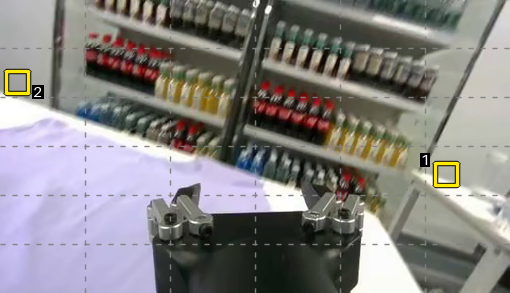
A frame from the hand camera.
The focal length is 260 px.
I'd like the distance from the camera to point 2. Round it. 1.8 m.
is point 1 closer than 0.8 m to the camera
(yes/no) No.
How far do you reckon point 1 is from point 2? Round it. 3.0 m.
